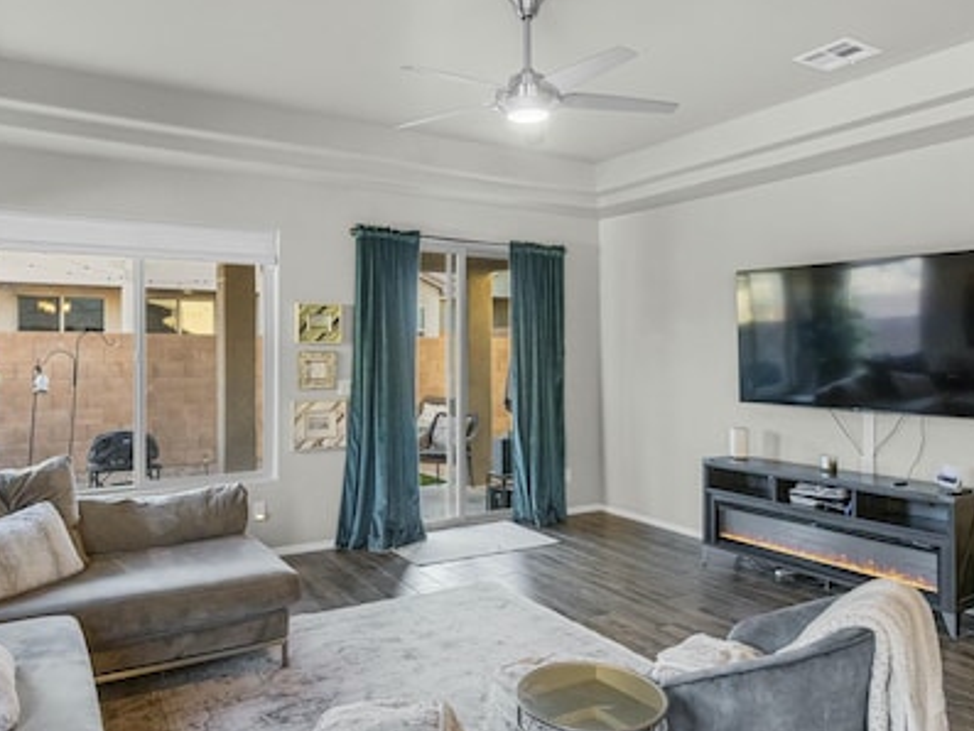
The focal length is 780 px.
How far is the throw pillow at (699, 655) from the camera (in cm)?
250.0
